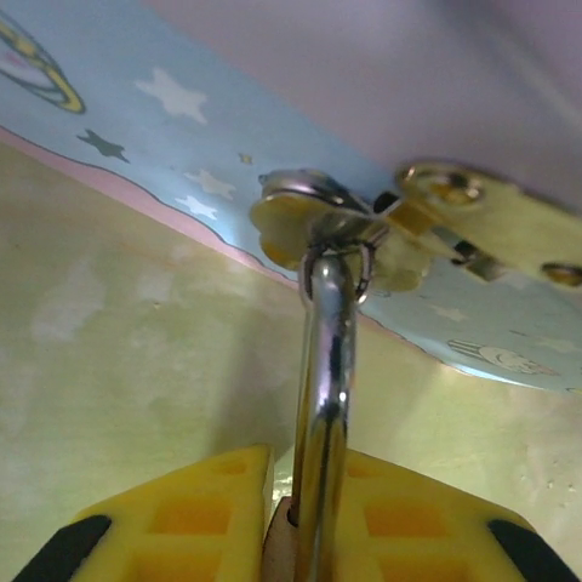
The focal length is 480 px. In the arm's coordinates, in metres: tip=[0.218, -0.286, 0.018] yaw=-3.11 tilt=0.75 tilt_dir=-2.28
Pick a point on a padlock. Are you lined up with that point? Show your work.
Padlock: at (321, 365)
Going straight down, the gripper lands at: (283, 433)
Offset right in the picture: about -0.018 m (as if seen from straight overhead; perspective puts the point's pixel right of the landing spot)
Offset up in the picture: about 0.021 m
Picture right, in the arm's axes = (cos(yaw), sin(yaw)) = (cos(-3.11), sin(-3.11)) = (-1.000, -0.032)
Picture up, in the arm's axes = (-sin(yaw), cos(yaw)) = (0.032, -1.000)
Move = offset right * picture right + offset up * picture up = -0.018 * (-1.000, -0.032) + 0.021 * (0.032, -1.000) = (0.019, -0.020) m
New position = tip + move = (0.218, -0.286) + (0.019, -0.020) = (0.237, -0.306) m
Distance to move = sqrt(0.019^2 + (-0.020)^2) = 0.028 m
Lined up (within 0.02 m)? 0.028 >= 0.02, so no
